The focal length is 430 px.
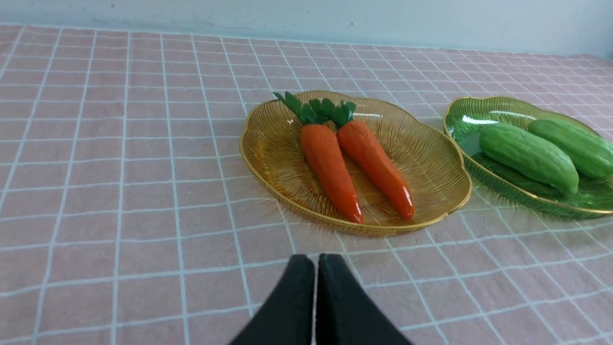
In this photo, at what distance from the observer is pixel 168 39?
677 millimetres

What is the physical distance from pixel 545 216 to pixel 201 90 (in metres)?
0.455

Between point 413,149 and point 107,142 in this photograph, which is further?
point 413,149

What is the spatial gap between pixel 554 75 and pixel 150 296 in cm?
93.0

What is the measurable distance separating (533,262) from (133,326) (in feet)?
1.250

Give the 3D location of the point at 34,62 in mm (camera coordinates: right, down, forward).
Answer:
(-347, -146, 547)

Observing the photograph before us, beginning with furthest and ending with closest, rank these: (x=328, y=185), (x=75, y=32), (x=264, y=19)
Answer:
(x=264, y=19) → (x=75, y=32) → (x=328, y=185)

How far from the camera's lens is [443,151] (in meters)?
0.513

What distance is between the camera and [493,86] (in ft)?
2.653

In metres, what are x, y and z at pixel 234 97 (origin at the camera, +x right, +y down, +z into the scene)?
(-0.100, -0.108, 0.579)

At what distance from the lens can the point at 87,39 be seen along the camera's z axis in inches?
24.39

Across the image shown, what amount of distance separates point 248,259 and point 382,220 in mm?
144

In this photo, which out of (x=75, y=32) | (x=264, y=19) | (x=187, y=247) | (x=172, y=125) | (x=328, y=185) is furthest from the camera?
(x=264, y=19)

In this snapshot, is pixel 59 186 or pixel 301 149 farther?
pixel 301 149

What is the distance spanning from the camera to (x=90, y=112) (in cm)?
48.9

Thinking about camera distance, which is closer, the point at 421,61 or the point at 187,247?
the point at 187,247

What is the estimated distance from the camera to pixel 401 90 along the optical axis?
710mm

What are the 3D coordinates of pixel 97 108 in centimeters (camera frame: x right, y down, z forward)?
(-24.2, -8.0, 49.8)

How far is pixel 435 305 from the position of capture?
14.63 inches

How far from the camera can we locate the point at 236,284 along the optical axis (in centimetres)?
35.0

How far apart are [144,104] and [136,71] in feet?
0.270

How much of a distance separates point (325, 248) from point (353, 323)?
1.048 ft

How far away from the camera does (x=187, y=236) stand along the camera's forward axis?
14.88 inches
